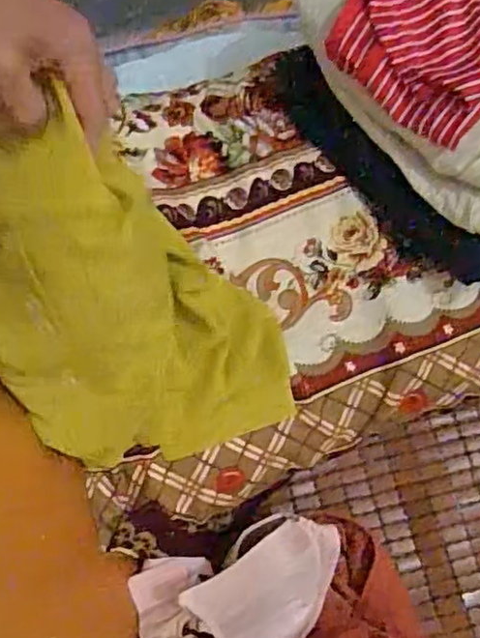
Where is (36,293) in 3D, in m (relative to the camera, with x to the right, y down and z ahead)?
(-0.130, -0.015, 0.417)

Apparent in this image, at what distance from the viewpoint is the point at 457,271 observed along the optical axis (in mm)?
623

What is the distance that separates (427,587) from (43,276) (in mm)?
511

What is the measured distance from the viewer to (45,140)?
386 millimetres

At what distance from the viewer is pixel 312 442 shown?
0.617m

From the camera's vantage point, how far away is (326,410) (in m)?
0.614

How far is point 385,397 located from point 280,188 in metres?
0.222

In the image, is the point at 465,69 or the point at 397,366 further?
the point at 397,366

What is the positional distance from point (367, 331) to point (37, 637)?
384 millimetres

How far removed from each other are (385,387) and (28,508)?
13.29 inches

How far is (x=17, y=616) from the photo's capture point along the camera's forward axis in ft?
1.562

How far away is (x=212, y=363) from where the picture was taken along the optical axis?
1.843 ft

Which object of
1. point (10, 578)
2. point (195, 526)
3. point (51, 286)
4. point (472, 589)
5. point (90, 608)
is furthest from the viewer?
point (472, 589)

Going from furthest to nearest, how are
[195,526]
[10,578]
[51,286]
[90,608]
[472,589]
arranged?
[472,589], [195,526], [90,608], [10,578], [51,286]

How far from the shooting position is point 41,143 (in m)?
0.387

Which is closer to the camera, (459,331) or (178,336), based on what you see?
(178,336)

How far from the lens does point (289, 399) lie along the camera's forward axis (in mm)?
595

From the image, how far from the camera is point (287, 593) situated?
55.5 cm

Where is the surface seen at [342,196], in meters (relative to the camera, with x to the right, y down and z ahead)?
(0.096, -0.114, 0.616)

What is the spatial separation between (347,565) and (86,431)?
30.0cm

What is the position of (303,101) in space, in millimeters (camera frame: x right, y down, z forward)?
(60, -202, 619)

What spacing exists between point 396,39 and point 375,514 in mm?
462

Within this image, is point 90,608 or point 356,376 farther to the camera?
point 356,376
